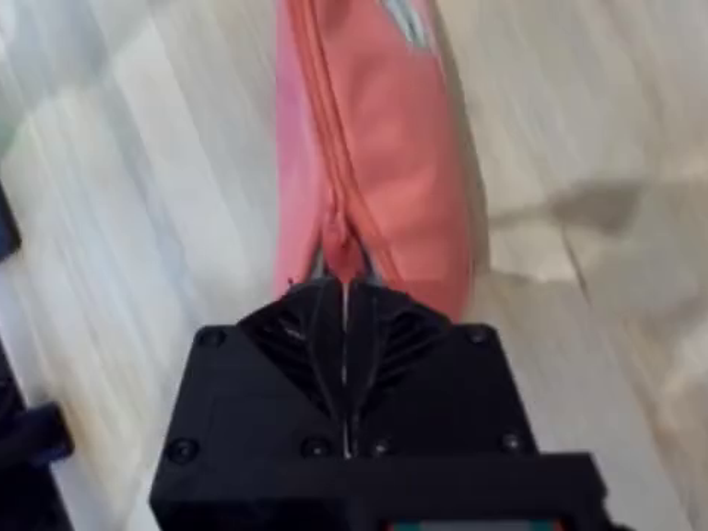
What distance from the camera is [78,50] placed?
38.1 centimetres

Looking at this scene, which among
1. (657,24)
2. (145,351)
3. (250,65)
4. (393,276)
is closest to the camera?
(393,276)

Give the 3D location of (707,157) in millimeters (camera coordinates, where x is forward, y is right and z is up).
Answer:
(245, 158, 49)

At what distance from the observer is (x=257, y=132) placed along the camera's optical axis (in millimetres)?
333

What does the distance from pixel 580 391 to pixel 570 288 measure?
54 mm

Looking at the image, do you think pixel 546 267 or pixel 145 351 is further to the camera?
pixel 145 351

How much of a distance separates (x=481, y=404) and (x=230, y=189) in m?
0.252

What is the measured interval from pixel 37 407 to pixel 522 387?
0.388m

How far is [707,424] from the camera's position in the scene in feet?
0.850

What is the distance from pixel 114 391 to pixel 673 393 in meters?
0.371

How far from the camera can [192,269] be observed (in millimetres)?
367

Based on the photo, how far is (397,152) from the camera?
224 millimetres

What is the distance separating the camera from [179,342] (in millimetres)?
380

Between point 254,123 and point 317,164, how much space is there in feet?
0.429

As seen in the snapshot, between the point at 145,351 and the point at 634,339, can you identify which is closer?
the point at 634,339

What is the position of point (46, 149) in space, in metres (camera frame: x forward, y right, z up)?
(0.407, -0.236, 0.089)

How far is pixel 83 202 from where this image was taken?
1.309 feet

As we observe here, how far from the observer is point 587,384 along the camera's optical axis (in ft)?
0.911

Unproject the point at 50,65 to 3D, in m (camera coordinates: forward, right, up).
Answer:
(0.394, -0.226, 0.149)

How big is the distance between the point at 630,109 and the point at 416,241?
4.88 inches

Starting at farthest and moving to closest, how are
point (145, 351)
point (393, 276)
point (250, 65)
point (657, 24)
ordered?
1. point (145, 351)
2. point (250, 65)
3. point (657, 24)
4. point (393, 276)

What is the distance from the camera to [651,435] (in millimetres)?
269

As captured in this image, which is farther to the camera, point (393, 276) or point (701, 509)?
point (701, 509)
